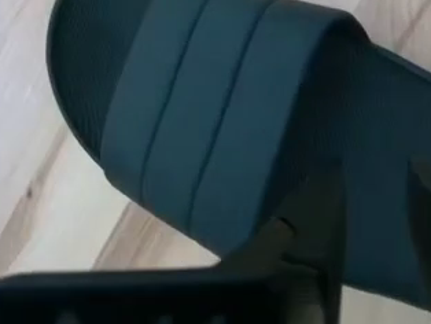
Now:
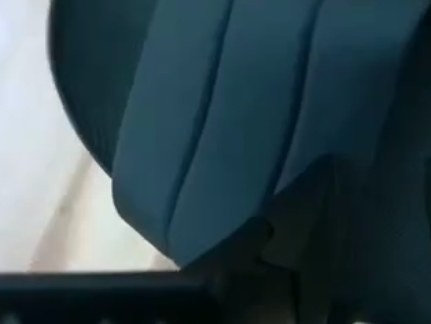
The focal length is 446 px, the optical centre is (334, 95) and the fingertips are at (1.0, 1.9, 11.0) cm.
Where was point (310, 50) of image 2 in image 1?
[244, 57]
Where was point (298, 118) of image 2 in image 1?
[226, 110]
